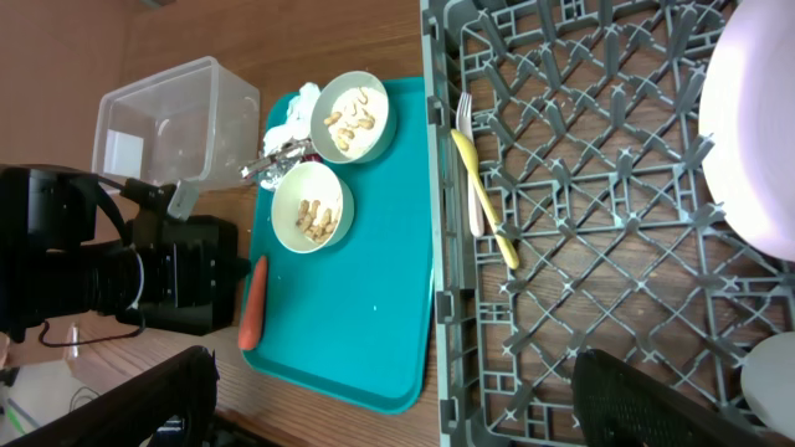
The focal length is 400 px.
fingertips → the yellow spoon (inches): 13.6
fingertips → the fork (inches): 15.6
